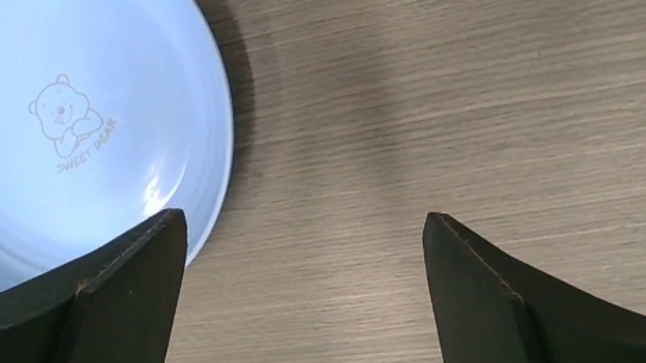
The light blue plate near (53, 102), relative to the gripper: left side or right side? Left
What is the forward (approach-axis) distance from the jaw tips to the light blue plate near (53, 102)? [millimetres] 120 millimetres
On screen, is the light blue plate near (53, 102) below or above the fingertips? Above
